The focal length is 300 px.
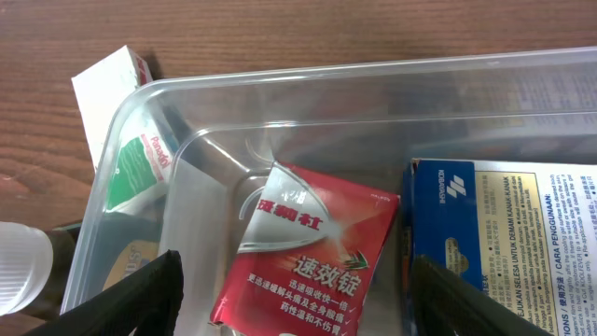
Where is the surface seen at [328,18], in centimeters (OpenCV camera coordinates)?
(2.6, -11.5, 23.4)

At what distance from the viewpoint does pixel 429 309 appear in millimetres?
83

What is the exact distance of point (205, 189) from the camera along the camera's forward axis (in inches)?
6.40

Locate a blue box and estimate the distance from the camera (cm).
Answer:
(495,233), 14.0 cm

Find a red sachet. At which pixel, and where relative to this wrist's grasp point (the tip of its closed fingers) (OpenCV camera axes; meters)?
(307, 252), offset (0.006, 0.005, 0.044)

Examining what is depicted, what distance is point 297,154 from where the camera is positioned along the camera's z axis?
0.547 ft

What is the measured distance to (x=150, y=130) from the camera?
11.8cm

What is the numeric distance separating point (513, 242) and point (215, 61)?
0.225 meters

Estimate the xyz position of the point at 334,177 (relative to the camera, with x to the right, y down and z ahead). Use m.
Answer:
(0.020, 0.006, 0.155)

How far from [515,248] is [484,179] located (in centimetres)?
3.4

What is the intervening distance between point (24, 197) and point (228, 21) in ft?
0.684

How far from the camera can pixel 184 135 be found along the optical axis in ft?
0.437

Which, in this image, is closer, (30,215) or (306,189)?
(306,189)

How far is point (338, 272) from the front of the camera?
133 millimetres

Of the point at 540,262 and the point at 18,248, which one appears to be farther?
the point at 540,262

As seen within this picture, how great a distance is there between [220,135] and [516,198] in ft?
0.471

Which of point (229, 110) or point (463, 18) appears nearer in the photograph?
point (229, 110)

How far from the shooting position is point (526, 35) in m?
0.203

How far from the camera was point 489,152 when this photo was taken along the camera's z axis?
0.159m
